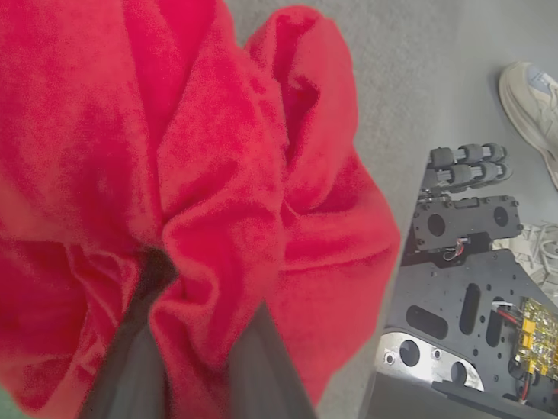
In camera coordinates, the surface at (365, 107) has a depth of 16.7 cm.
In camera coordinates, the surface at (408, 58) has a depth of 18.4 cm.
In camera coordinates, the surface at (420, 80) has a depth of 19.0 cm.
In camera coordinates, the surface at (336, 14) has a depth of 15.9 cm.
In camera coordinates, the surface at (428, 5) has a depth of 19.6 cm.
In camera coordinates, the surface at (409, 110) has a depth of 18.4 cm.
